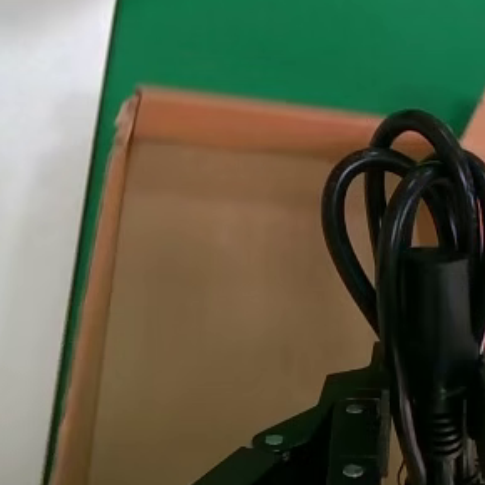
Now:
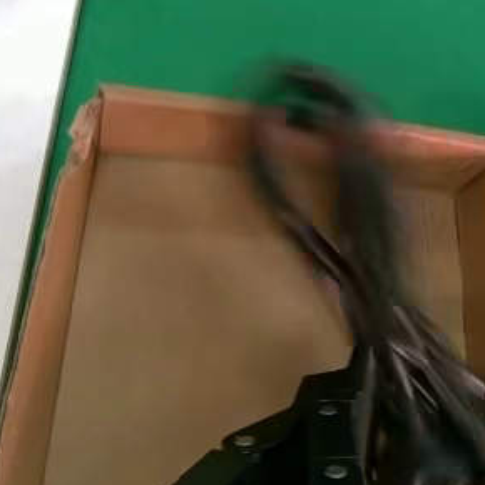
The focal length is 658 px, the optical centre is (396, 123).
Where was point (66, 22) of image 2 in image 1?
[103, 38]
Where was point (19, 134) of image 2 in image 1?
[71, 125]
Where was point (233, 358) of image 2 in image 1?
[237, 296]
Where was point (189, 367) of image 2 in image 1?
[204, 302]
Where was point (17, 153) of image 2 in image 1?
[71, 139]
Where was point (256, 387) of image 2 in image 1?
[256, 318]
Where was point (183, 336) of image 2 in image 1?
[199, 279]
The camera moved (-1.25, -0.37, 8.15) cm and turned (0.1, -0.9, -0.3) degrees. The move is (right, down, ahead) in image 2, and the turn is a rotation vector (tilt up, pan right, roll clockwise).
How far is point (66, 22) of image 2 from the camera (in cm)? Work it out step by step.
Match in image 1: (103, 38)
Lens distortion: small
With the camera's turn undone = (103, 38) rotated by (-0.1, 0.9, 0.3) degrees = (116, 38)
Parallax in x = 116 - 66 = 50 px
Pixels from centre = 116 - 396 = -280 px
Depth = (focal length · move right - pixels from centre · move ahead) / parallax = (658 · (-1.25) - (-280) · 8.15) / 50 = (-822.5 - (-2282)) / 50 = 1459.5 / 50 = 29.2 cm
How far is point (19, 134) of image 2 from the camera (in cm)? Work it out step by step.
Match in image 1: (71, 125)
Lens distortion: small
With the camera's turn undone = (71, 125) rotated by (-0.1, 0.9, 0.3) degrees = (84, 124)
Parallax in x = 84 - 19 = 65 px
Pixels from centre = 84 - 396 = -312 px
Depth = (focal length · move right - pixels from centre · move ahead) / parallax = (658 · (-1.25) - (-312) · 8.15) / 65 = (-822.5 - (-2542.8)) / 65 = 1720.3 / 65 = 26.5 cm
